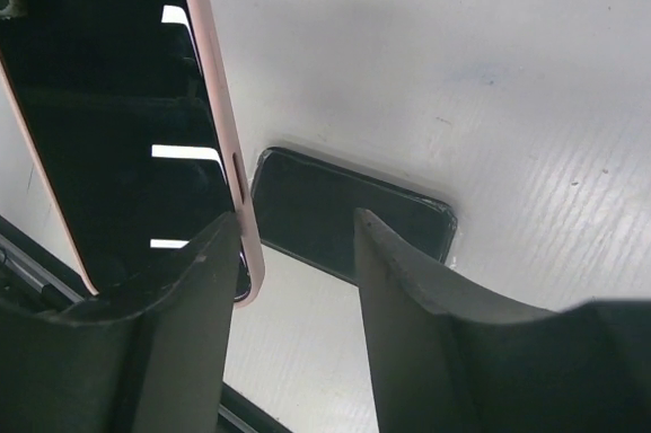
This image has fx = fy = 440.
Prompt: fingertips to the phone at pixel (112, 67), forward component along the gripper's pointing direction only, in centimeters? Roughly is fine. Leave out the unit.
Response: 3

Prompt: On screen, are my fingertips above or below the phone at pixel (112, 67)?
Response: below

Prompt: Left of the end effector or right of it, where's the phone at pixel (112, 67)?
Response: left

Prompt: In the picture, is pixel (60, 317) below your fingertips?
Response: yes

